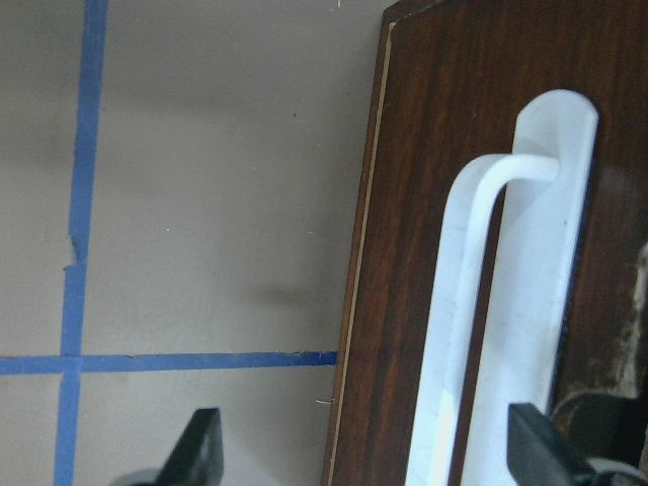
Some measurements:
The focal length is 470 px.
nearer the camera, the surface at [576, 277] or the surface at [324, 174]: The surface at [576, 277].
the surface at [77, 441] z-depth: 10 inches.
camera-to-surface at [260, 95] distance: 11 inches.
the surface at [495, 379] depth value: 6 inches.
depth of the surface at [135, 23]: 9 inches.
distance from camera to the surface at [622, 154]: 5 inches.
the surface at [622, 154] distance from the surface at [495, 379]: 3 inches.
